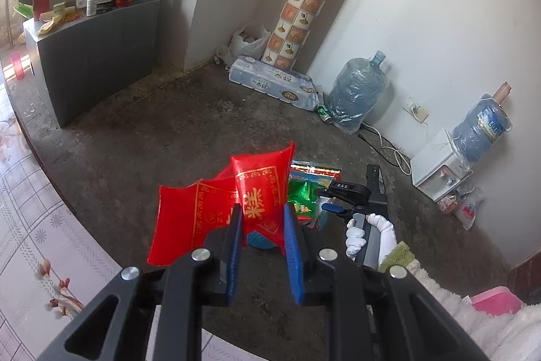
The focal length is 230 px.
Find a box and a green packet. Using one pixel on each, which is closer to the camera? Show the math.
Box: pixel (292, 87), depth ≈ 119.9 cm
Green packet: pixel (302, 197), depth ≈ 60.5 cm
Comparison: 60.5 < 119.9
Answer: green packet
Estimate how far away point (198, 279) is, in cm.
6.9
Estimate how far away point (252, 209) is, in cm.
12.5
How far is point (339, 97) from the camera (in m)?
1.21
